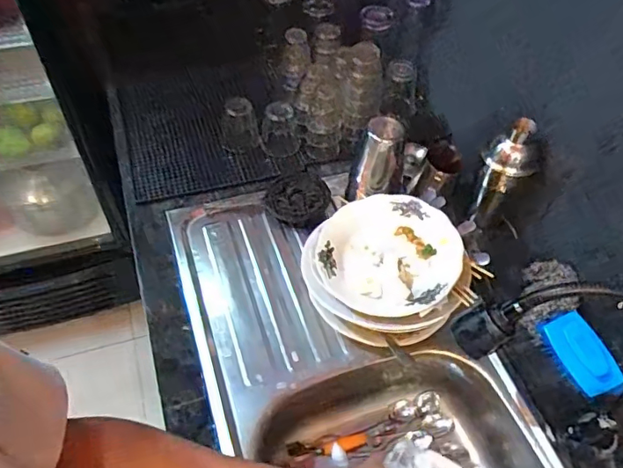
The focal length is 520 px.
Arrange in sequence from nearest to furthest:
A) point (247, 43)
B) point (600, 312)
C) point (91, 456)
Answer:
1. point (91, 456)
2. point (600, 312)
3. point (247, 43)

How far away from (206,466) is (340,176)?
583 millimetres

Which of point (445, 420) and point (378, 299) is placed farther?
point (445, 420)

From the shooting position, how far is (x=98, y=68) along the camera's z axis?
1.36 meters

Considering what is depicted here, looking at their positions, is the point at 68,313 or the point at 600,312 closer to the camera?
the point at 600,312

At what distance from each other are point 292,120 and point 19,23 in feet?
1.93

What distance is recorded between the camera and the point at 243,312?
75.4 cm

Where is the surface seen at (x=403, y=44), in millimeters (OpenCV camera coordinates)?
(182, -376, 1031)

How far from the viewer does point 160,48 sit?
123.8 centimetres

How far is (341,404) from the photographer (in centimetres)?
76.1

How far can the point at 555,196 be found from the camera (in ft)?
2.51

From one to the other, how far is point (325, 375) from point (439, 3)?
27.35 inches

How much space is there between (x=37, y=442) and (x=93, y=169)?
1044mm

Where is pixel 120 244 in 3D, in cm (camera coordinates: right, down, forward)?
(-53.7, 3.1, 146.5)

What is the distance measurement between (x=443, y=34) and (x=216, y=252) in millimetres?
595

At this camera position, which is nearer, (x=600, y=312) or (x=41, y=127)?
(x=600, y=312)

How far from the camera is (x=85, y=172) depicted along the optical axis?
1293 mm

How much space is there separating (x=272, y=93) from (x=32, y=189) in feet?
2.36

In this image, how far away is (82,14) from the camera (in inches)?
51.99

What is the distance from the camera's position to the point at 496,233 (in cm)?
86.3

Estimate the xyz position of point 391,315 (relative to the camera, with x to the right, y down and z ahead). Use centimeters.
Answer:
(9.7, 9.9, 63.3)

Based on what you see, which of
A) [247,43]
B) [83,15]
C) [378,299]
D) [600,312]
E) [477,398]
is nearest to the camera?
[378,299]

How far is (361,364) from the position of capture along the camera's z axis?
696 millimetres
